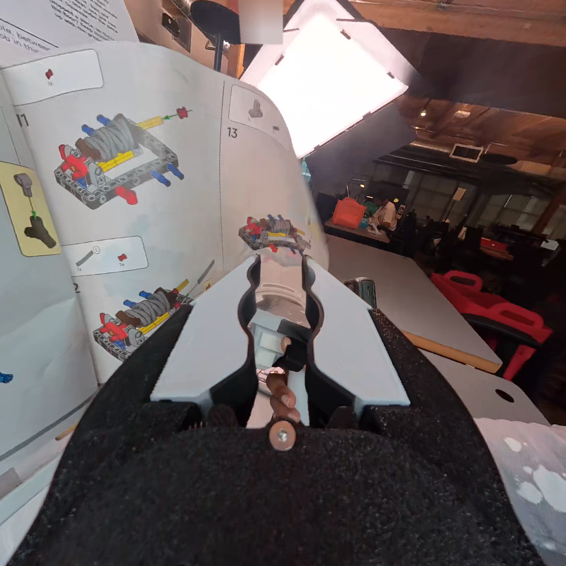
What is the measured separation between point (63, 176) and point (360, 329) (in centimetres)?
17.6

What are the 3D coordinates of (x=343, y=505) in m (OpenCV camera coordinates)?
(0.011, 0.040, 0.042)

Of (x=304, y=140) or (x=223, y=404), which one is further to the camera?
(x=304, y=140)

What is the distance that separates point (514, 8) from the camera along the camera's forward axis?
2.511 m

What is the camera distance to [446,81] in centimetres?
306.6

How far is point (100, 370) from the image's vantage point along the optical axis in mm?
154

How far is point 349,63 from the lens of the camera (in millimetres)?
313

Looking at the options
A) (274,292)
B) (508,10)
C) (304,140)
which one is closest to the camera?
(274,292)

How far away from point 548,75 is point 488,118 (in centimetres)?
220.6

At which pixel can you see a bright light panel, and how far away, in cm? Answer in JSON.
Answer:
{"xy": [321, 79], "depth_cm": 33.8}

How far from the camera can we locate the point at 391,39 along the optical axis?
3108mm

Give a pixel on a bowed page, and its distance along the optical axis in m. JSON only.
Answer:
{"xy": [147, 171], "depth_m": 0.140}

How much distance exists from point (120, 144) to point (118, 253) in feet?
0.206

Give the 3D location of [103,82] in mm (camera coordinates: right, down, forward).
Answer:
(-98, -110, 130)

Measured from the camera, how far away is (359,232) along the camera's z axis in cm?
277.4

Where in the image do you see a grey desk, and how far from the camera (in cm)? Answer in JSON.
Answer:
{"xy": [407, 294], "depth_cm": 94.5}

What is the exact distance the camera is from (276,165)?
0.180 metres

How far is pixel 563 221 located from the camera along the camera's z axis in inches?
185.57

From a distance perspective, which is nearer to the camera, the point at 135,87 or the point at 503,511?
the point at 503,511

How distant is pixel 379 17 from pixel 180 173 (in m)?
4.250
